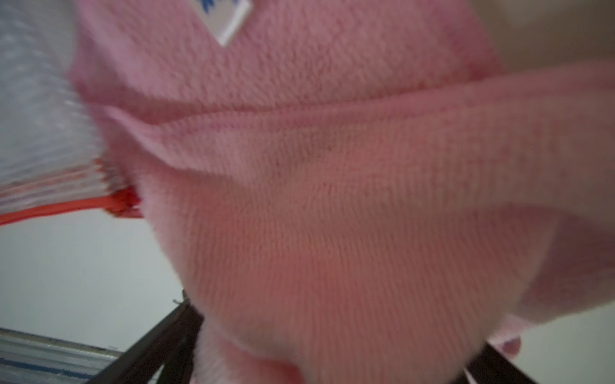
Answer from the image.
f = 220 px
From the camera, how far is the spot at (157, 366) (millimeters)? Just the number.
64

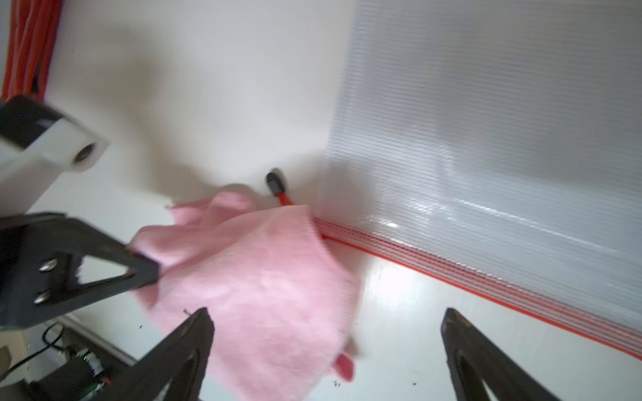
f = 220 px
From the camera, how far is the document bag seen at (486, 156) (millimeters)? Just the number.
149

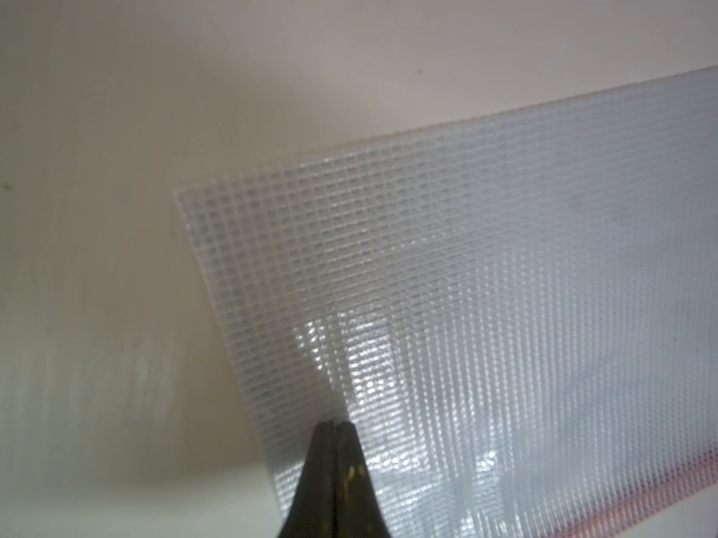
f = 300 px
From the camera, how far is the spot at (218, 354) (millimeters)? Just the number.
79

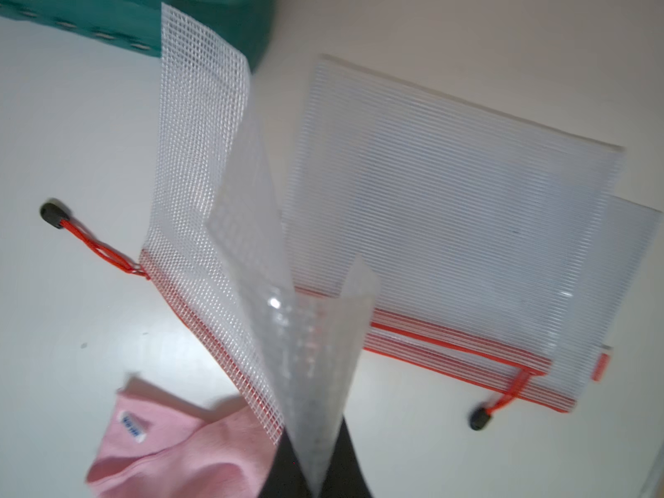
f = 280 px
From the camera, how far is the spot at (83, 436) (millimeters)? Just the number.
235

